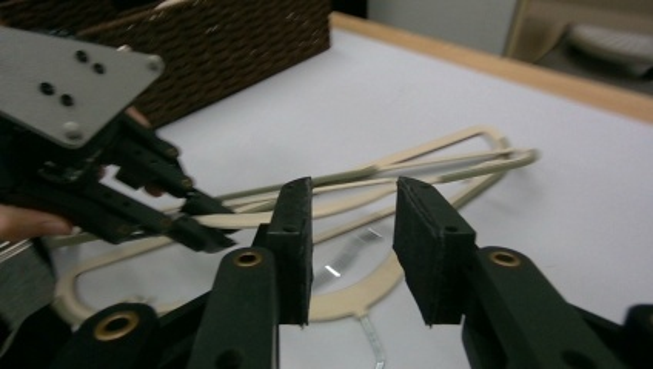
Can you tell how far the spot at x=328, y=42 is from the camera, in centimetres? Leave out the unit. 52
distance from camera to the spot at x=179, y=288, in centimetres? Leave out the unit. 25
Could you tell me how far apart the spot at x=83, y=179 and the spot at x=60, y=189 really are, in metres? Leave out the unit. 0.01
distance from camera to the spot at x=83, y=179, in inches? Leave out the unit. 7
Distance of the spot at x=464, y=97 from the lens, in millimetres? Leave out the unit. 395
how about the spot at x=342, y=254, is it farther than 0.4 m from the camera no
